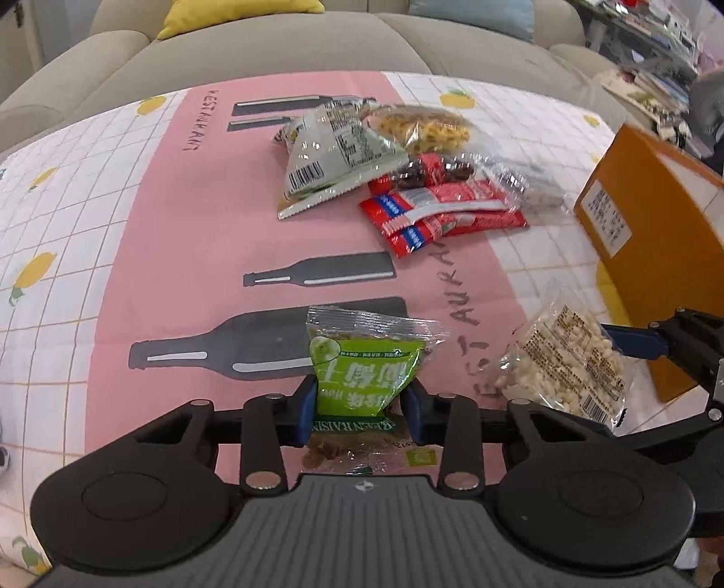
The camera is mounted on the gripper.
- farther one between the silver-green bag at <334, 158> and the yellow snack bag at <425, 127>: the yellow snack bag
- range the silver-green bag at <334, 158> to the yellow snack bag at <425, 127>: 99 mm
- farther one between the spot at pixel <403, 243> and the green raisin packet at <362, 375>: the spot at pixel <403, 243>
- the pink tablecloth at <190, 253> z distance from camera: 218 mm
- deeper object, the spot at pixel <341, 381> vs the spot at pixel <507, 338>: the spot at pixel <507, 338>
